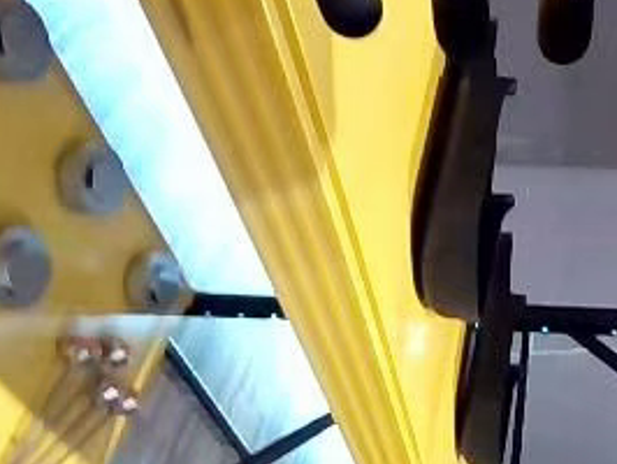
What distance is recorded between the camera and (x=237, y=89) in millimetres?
295

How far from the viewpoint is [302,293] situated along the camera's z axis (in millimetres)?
375

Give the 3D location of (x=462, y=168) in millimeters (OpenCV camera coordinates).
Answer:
(96, -40, 445)

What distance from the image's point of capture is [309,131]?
11.72 inches

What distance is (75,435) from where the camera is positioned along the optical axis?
0.839 m

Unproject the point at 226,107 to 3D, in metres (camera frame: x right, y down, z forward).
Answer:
(-0.030, -0.049, 0.304)

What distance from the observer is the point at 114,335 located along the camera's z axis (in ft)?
2.908

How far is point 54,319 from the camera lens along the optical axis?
2.630 feet

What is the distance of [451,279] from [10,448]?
1.654 feet

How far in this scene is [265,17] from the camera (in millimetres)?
267

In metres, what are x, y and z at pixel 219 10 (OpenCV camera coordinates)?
(-0.029, -0.078, 0.272)

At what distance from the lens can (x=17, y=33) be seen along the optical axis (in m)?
0.716

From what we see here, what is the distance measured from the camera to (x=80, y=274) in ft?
2.731
